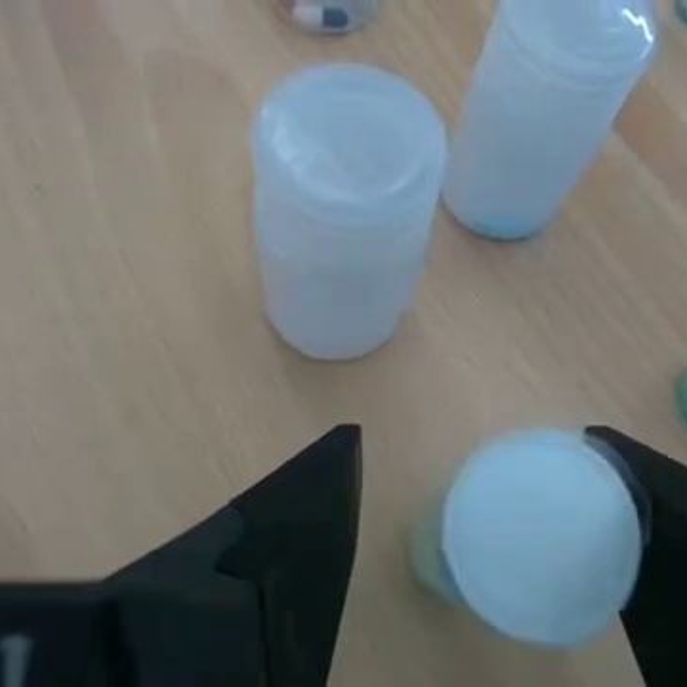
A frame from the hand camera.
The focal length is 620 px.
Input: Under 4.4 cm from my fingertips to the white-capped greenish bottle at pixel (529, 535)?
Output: yes
